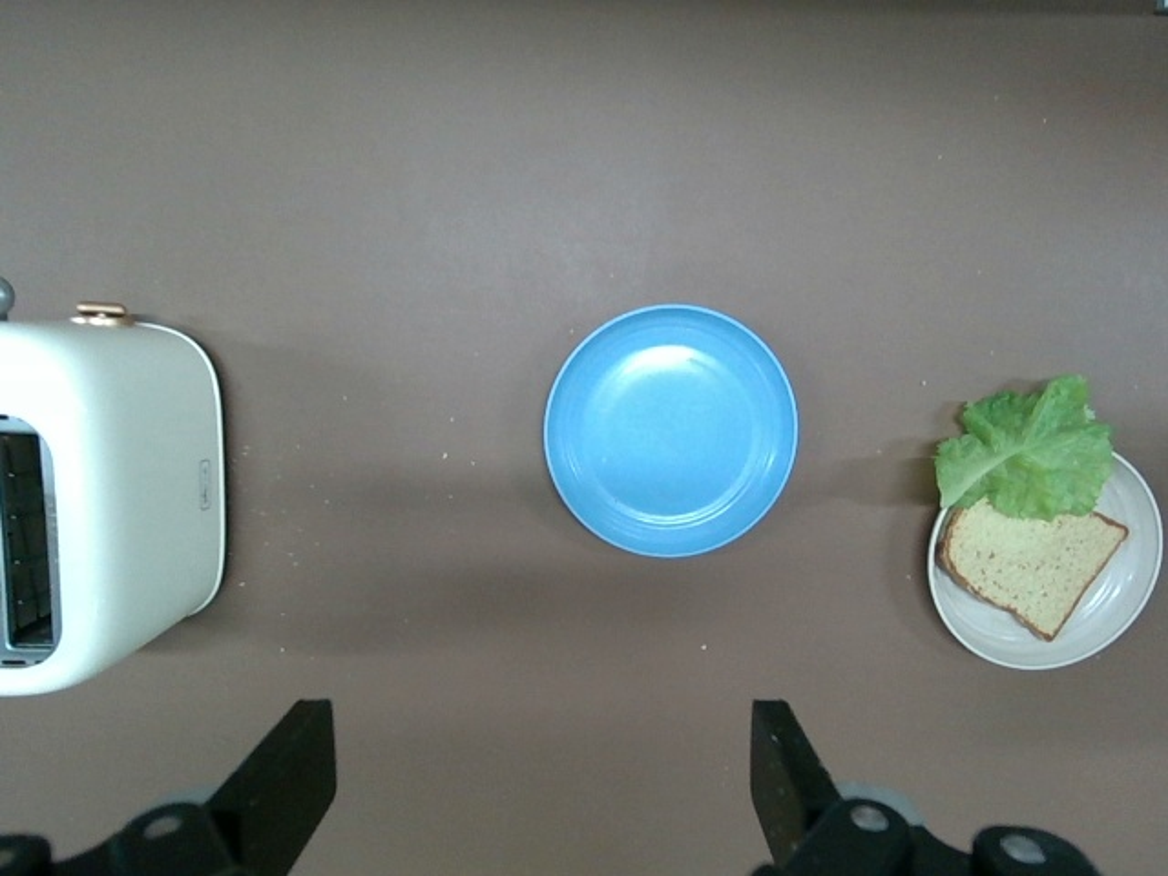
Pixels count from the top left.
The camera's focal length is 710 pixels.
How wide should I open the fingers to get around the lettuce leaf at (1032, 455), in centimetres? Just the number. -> 10.3
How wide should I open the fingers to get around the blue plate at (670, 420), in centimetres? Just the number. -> 20.0
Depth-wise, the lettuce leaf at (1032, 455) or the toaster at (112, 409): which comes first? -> toaster
